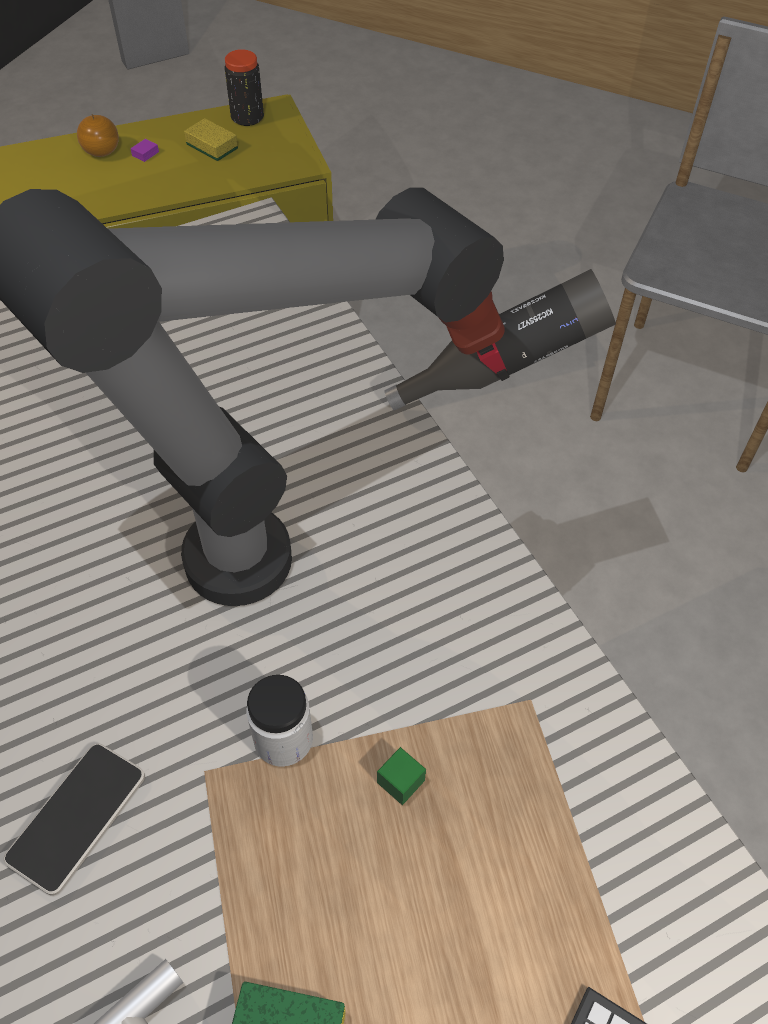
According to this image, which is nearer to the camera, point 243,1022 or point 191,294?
point 191,294

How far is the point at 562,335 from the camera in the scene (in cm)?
119.9

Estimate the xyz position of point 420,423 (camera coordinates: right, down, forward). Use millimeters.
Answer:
(48, -117, 1285)

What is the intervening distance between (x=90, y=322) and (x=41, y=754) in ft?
1.702

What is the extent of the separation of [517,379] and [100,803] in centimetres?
184.4

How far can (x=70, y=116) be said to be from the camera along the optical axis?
3280 millimetres

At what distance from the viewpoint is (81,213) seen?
71.8cm

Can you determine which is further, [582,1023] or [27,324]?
[582,1023]

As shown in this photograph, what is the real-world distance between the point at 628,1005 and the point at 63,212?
0.824 meters

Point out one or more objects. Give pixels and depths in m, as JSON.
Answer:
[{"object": "block", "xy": [401, 776], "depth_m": 0.964}, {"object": "bottle", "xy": [520, 341], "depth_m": 1.202}]

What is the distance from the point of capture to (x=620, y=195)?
3.050 metres

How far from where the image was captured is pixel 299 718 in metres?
0.938

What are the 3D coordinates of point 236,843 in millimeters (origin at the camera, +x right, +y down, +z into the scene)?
(-146, 328, 959)

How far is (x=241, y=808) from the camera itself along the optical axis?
0.979 m

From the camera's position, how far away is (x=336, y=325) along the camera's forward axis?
4.573 feet

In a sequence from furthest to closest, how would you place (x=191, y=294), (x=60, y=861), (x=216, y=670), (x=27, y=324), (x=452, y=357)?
1. (x=452, y=357)
2. (x=216, y=670)
3. (x=60, y=861)
4. (x=191, y=294)
5. (x=27, y=324)

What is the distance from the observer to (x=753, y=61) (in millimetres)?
2053

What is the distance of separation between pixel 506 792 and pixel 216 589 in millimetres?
386
